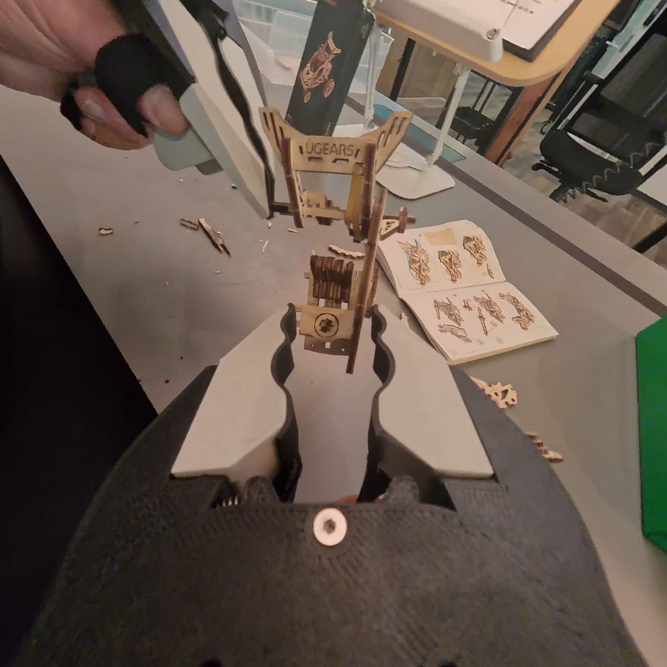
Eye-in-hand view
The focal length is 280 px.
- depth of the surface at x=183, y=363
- Around 7.8 in
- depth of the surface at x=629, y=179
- Around 53.8 in
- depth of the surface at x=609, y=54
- Around 118.0 in
